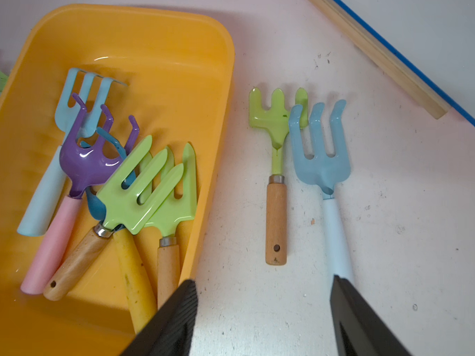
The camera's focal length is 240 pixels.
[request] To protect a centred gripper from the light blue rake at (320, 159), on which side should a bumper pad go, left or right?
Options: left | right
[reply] right
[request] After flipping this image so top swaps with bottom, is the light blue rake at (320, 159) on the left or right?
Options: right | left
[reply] right
